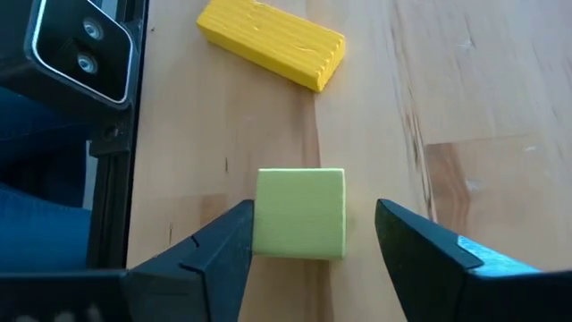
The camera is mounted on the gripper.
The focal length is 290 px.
Is the green block at (299, 213) positioned less than 2 inches from the arm's fingertips? Answer in JSON.
=> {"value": true}
